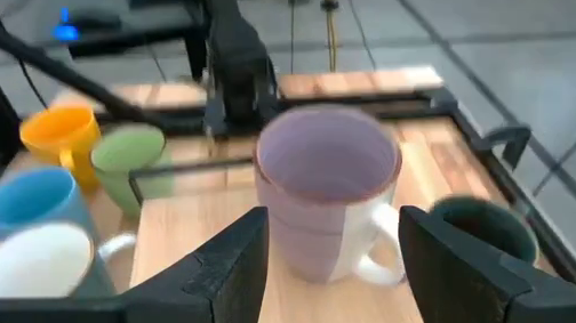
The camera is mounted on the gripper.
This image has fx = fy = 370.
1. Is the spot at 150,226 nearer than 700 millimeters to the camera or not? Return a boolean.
true
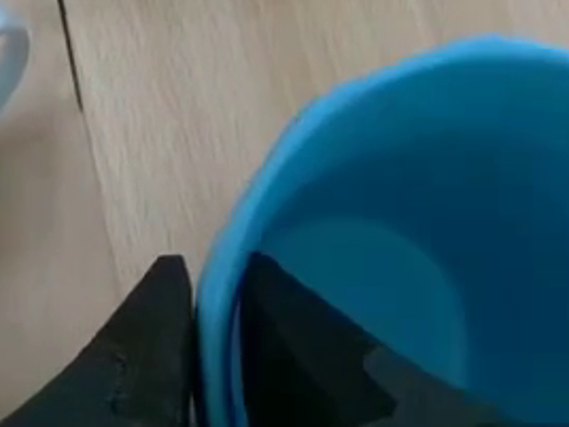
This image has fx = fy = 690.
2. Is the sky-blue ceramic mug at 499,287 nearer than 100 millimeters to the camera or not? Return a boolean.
false
